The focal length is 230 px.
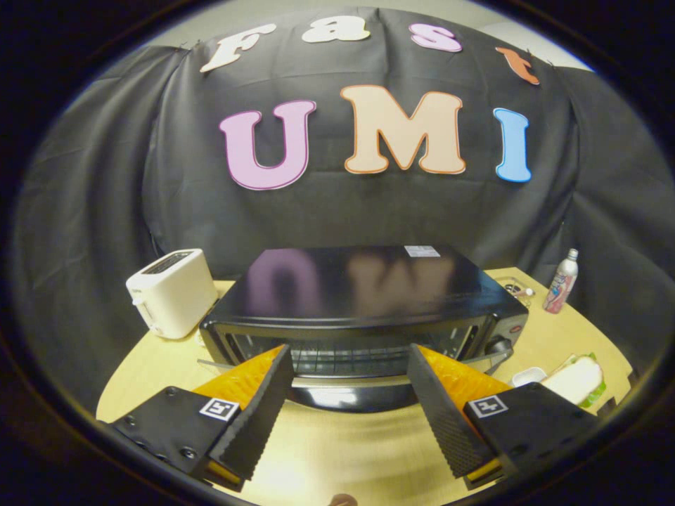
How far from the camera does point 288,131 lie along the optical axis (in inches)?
21.56

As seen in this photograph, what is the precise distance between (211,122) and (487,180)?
89.5 cm

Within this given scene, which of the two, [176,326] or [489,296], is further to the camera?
[176,326]

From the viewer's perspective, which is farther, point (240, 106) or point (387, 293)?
point (240, 106)

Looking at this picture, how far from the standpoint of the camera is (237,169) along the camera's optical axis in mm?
598

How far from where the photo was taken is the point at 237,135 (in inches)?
21.77

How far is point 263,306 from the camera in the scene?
220mm

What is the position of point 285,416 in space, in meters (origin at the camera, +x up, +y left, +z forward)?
(-0.253, 0.078, 0.232)

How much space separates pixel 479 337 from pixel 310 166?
1.944 feet

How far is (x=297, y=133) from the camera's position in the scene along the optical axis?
55.0cm

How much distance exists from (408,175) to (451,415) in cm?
64.4

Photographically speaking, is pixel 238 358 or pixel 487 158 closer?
pixel 238 358

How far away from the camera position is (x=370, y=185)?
611 millimetres

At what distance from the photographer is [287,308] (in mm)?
214

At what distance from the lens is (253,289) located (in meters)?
0.256

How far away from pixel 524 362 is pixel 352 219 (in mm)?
593

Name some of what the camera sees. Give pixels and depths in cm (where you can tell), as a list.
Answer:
- table (350,450)
- wall (112,176)
- toaster oven (365,303): 22.0 cm
- pop-up toaster (173,292): 36.2 cm

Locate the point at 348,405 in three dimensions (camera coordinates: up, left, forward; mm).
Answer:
(-213, -9, 222)
